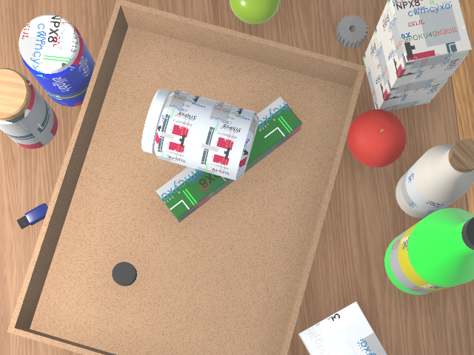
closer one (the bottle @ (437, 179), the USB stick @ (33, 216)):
the bottle
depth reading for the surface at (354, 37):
109.8 centimetres
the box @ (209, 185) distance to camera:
104.6 centimetres
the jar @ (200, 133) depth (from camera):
97.5 centimetres
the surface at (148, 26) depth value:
109.8 centimetres
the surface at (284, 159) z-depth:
108.9 centimetres
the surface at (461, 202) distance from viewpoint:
108.1 centimetres
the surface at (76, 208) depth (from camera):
107.9 centimetres
